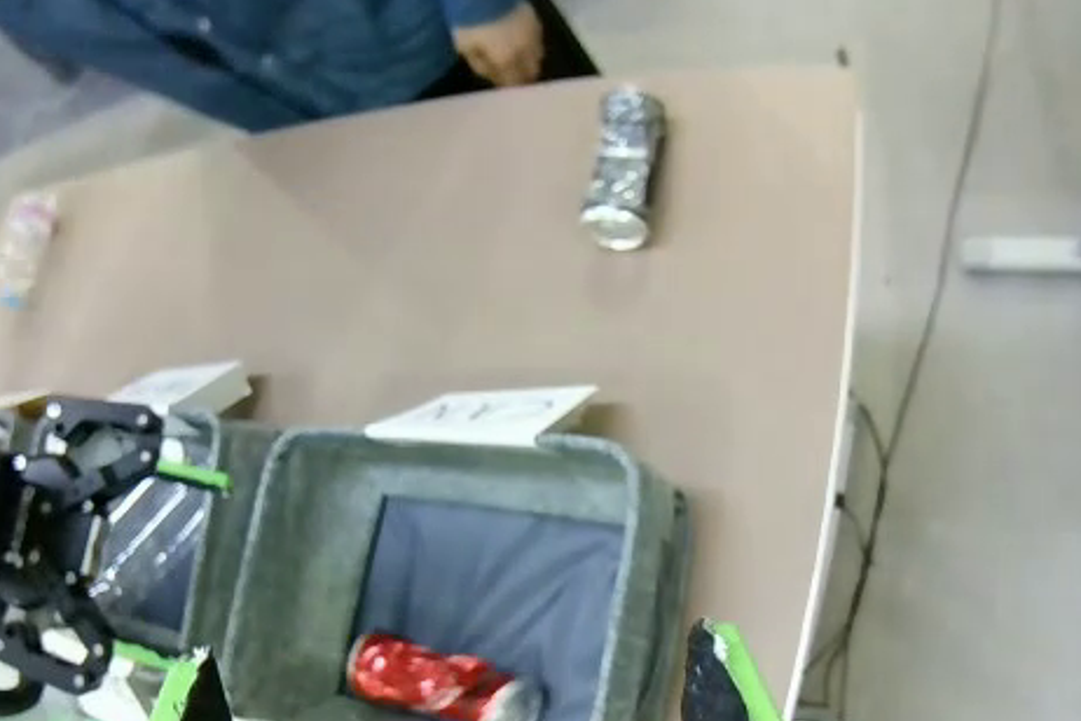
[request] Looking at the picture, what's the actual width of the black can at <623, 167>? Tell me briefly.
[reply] It measures about 4.5 cm.
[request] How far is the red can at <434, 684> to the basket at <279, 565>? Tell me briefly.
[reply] 15.5 cm or so.
